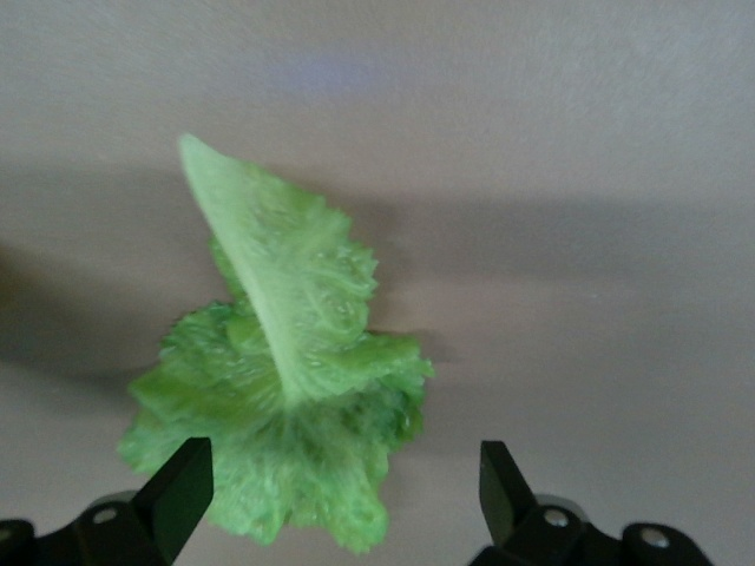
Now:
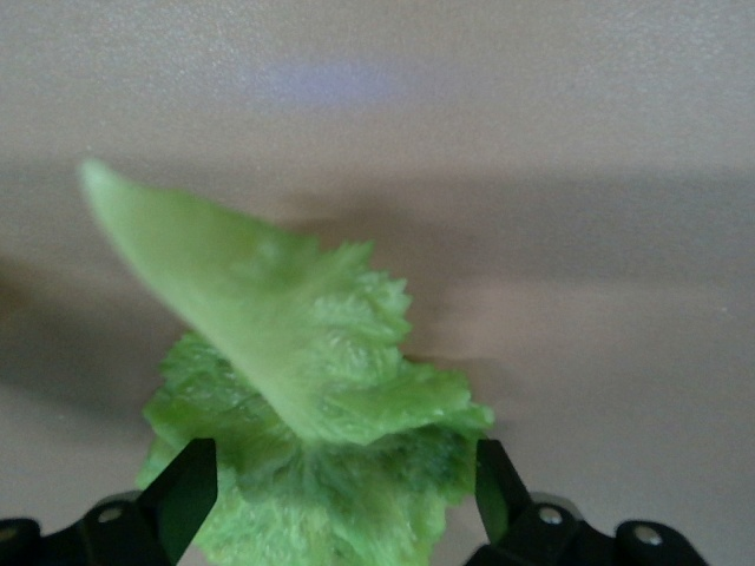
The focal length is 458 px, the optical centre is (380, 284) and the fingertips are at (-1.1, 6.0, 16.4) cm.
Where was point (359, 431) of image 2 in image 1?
[335, 379]
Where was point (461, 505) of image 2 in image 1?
[400, 452]
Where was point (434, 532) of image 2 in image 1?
[381, 473]
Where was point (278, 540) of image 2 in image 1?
[252, 489]
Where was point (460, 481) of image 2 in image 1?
[401, 431]
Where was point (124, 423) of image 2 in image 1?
[114, 395]
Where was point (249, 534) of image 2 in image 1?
[224, 485]
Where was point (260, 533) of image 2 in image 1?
[234, 484]
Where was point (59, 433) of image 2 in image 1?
[52, 406]
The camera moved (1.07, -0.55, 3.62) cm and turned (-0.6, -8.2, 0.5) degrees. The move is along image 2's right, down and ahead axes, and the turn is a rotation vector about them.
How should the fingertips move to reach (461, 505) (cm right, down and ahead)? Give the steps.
In image 1: (400, 452)
Lens distortion: small
Without the rotation = (400, 452) rotated by (0.6, 8.2, -0.5) degrees = (468, 449)
Disparity in y = 449 - 505 = -56 px
Pixels from centre = 449 - 284 = 165 px
Depth = (focal length * move down - pixels from centre * move ahead) / disparity = (458 * (-0.55) - 165 * 3.62) / (-56) = (-251.9 - 597.3) / (-56) = -849.2 / (-56) = 15.2 cm
Right of the camera = (x - centre x) * depth / focal length = (461 - 380) * 15.2 / 458 = 2.7 cm
Down from the camera = (y - centre y) * depth / focal length = (505 - 284) * 15.2 / 458 = 7.3 cm
Offset = (right, down, depth) - fingertips = (2.7, 7.3, 15.2) - (-1.1, 6.0, 16.4) = (3.8, 1.3, -1.2) cm
Between the fingers? maybe
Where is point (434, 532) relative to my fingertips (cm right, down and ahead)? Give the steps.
In image 1: (381, 473)
Lens distortion: small
Without the rotation = (381, 473) rotated by (0.6, 8.2, -0.5) degrees = (449, 469)
Disparity in y = 469 - 532 = -63 px
Pixels from centre = 469 - 284 = 185 px
Depth = (focal length * move down - pixels from centre * move ahead) / disparity = (458 * (-0.55) - 185 * 3.62) / (-63) = (-251.9 - 669.7) / (-63) = -921.6 / (-63) = 14.6 cm
Right of the camera = (x - centre x) * depth / focal length = (434 - 380) * 14.6 / 458 = 1.7 cm
Down from the camera = (y - centre y) * depth / focal length = (532 - 284) * 14.6 / 458 = 7.9 cm
Offset = (right, down, depth) - fingertips = (1.7, 7.9, 14.6) - (-1.1, 6.0, 16.4) = (2.8, 1.9, -1.8) cm
Between the fingers? no
